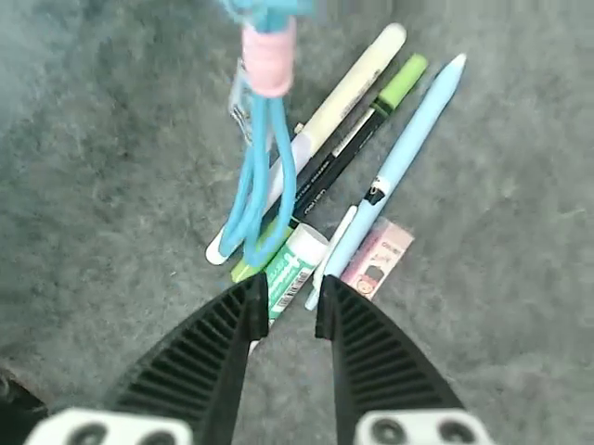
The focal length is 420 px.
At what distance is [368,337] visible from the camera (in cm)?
10.2

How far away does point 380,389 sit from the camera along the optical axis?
0.284ft

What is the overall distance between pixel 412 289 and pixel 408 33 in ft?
0.418

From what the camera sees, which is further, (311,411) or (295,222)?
(311,411)

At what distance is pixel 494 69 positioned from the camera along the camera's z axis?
0.662 ft

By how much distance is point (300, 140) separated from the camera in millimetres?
196

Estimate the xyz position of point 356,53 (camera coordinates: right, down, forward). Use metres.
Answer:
(0.024, -0.080, 0.197)

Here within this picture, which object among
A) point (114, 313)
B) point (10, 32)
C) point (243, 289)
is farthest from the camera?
point (114, 313)

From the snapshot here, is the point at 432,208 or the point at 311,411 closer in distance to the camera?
the point at 432,208

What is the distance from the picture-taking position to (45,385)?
0.747 feet

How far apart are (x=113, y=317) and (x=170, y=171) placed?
0.084 meters

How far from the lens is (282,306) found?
206 mm

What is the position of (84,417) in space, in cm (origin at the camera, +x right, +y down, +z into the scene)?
(-3.9, 3.4, 7.3)

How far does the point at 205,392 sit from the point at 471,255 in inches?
6.83

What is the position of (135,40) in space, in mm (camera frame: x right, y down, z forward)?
(-78, -83, 191)

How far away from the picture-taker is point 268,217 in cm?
20.8

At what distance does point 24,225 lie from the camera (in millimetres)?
207

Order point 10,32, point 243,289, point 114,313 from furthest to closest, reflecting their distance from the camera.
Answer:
point 114,313
point 10,32
point 243,289

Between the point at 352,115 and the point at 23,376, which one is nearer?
the point at 352,115

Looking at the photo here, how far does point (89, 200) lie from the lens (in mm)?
206

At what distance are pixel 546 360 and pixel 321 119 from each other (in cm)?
18.5

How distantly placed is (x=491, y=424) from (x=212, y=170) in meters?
0.215

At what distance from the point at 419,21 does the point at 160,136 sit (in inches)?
5.26
